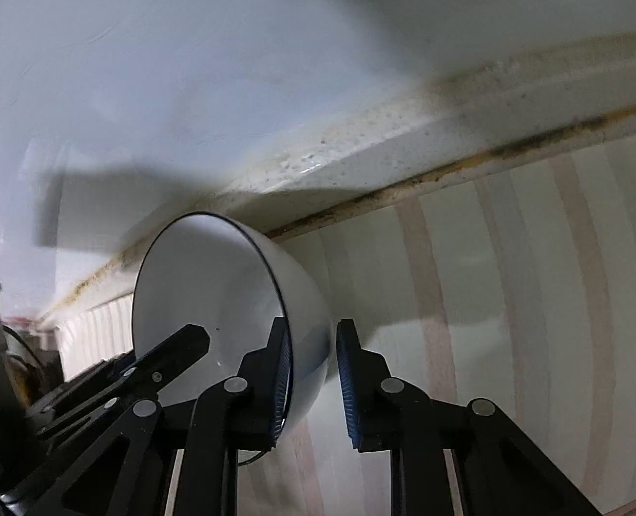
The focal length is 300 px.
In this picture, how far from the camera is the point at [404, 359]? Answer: Its depth is about 12.8 centimeters.
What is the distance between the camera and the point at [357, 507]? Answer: Depth: 12.6 centimeters.
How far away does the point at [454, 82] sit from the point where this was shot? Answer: It's about 8.5 centimeters away.
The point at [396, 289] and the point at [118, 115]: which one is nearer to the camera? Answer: The point at [118, 115] is the nearer one.
